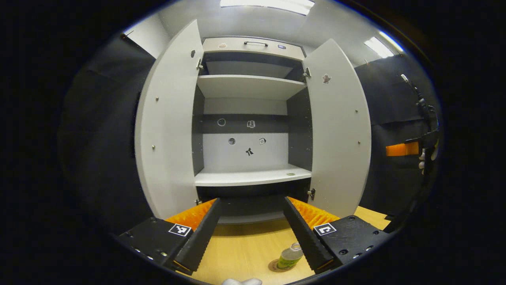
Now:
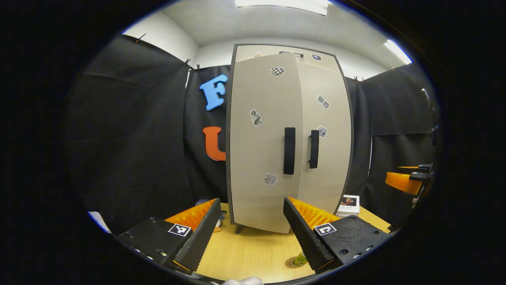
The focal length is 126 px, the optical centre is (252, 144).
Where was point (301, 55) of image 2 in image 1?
[265, 45]
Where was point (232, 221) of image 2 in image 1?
hidden
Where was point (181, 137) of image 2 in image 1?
hidden
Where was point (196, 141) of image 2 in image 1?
hidden
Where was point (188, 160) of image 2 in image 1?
hidden
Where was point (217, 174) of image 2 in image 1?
hidden
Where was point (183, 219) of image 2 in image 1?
on the gripper
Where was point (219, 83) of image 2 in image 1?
hidden
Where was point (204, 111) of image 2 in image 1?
hidden
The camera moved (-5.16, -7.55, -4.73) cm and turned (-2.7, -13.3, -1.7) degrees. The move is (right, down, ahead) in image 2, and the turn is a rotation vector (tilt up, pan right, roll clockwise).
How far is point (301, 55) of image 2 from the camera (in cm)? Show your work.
Same point in image 1: (265, 45)
Lens distortion: too large to triangulate
Depth ≈ 39.0 cm
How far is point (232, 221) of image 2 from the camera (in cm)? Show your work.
Same point in image 1: hidden, so can't triangulate
Depth ≈ 45.2 cm
